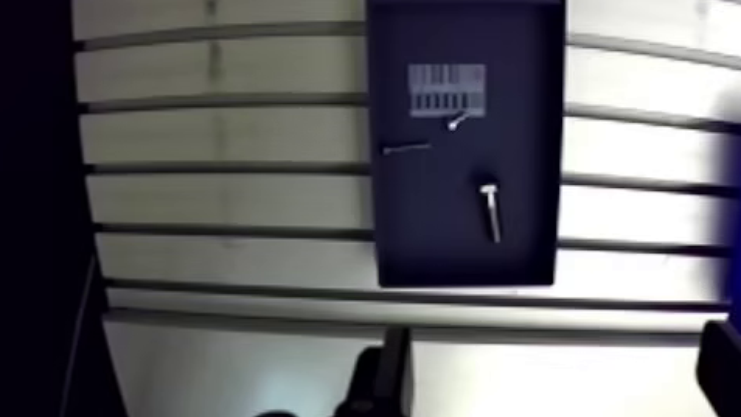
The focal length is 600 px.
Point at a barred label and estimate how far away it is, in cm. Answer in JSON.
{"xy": [448, 84], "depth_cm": 38.7}
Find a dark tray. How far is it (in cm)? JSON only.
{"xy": [466, 36], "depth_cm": 37.4}
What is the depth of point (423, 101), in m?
0.39
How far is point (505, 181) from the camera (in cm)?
41.5
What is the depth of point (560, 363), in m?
0.47
